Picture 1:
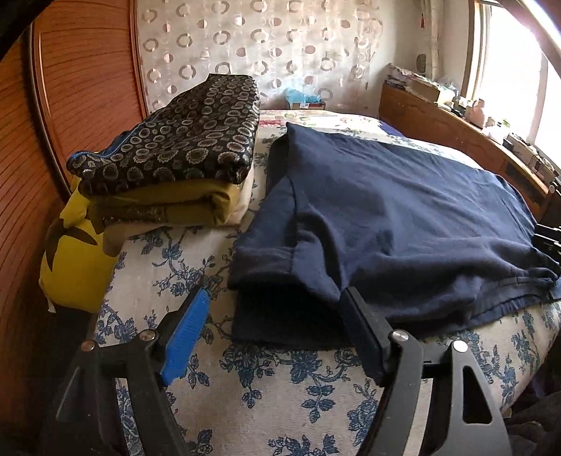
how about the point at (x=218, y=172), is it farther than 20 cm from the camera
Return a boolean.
False

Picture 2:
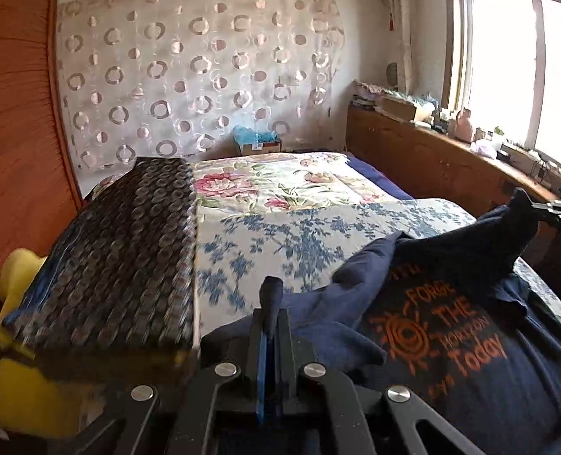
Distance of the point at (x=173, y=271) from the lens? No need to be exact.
Seen from the camera, the point at (x=173, y=271) lies at a depth of 22 cm.

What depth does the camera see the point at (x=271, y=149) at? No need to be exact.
From where the picture was taken, the point at (x=271, y=149) is about 193 cm away.

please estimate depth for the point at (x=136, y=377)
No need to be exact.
From the lens, the point at (x=136, y=377) is about 17 cm away.

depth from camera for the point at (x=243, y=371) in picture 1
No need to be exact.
The camera is separated from the point at (x=243, y=371) in picture 1 by 11 cm.

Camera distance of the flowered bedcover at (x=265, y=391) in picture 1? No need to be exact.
The flowered bedcover at (x=265, y=391) in picture 1 lies at roughly 10 cm from the camera.

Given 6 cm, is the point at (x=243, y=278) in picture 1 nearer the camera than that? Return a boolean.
False

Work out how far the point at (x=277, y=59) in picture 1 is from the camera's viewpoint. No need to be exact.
The camera is separated from the point at (x=277, y=59) in picture 1 by 159 cm.

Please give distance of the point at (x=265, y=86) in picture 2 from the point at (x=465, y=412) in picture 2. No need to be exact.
The straight-line distance between the point at (x=265, y=86) in picture 2 and the point at (x=465, y=412) in picture 2 is 219 cm.

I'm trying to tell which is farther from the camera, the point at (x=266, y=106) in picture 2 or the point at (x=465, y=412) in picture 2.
Of the point at (x=266, y=106) in picture 2 and the point at (x=465, y=412) in picture 2, the one with the larger depth is the point at (x=266, y=106) in picture 2.

